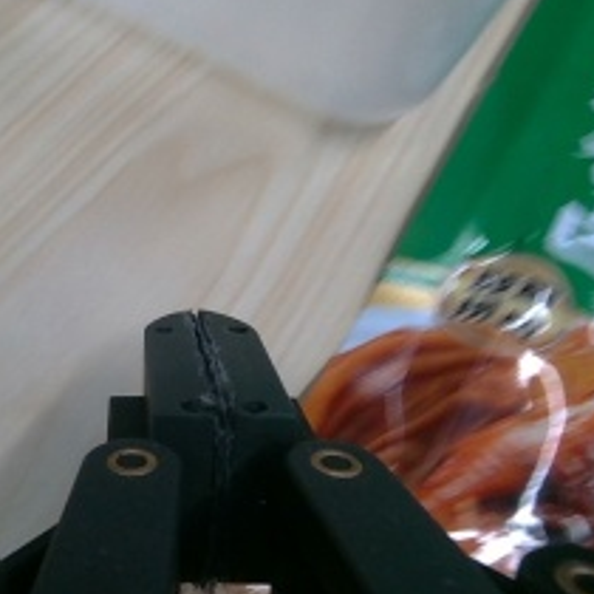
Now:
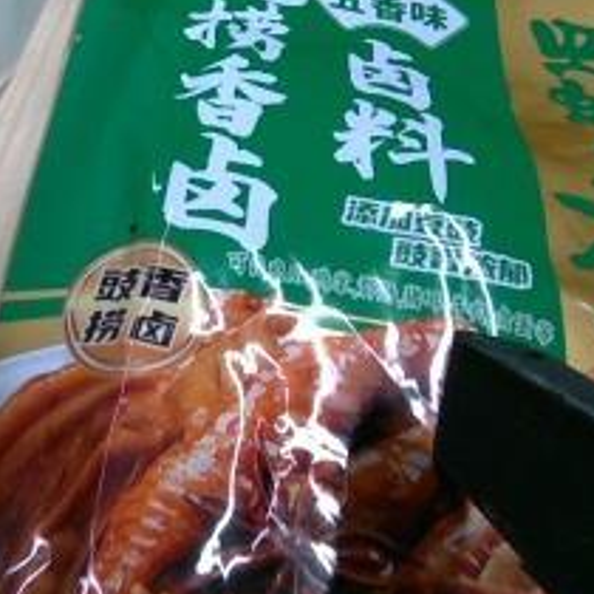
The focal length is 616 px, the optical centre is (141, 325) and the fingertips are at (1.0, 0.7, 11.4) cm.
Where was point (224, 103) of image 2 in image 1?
out of view
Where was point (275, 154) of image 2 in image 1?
out of view
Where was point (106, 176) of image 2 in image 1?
[501, 196]
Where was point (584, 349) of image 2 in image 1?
out of view
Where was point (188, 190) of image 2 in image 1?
[574, 228]
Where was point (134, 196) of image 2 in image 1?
[523, 218]
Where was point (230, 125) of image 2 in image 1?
out of view
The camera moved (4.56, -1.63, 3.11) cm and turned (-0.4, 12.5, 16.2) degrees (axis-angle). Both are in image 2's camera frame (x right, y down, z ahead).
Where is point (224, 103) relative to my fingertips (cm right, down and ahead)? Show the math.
Match in image 1: out of view, so can't triangulate
Depth by eye ≈ 13.3 cm
Right of the camera = (x − centre x) × depth / focal length = (224 − 141) × 13.3 / 616 = 1.8 cm
Down from the camera = (y − centre y) × depth / focal length = (103 − 325) × 13.3 / 616 = -4.8 cm
Offset = (right, down, depth) − fingertips = (1.8, -4.8, 13.3) − (1.0, 0.7, 11.4) = (0.8, -5.5, 1.9) cm
Is that point where the fingertips would close? no
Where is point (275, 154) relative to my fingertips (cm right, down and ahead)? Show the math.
Match in image 1: out of view, so can't triangulate
Depth by eye ≈ 12.8 cm
Right of the camera = (x − centre x) × depth / focal length = (275 − 141) × 12.8 / 616 = 2.8 cm
Down from the camera = (y − centre y) × depth / focal length = (154 − 325) × 12.8 / 616 = -3.6 cm
Offset = (right, down, depth) − fingertips = (2.8, -3.6, 12.8) − (1.0, 0.7, 11.4) = (1.8, -4.3, 1.4) cm
Is that point where the fingertips would close? no
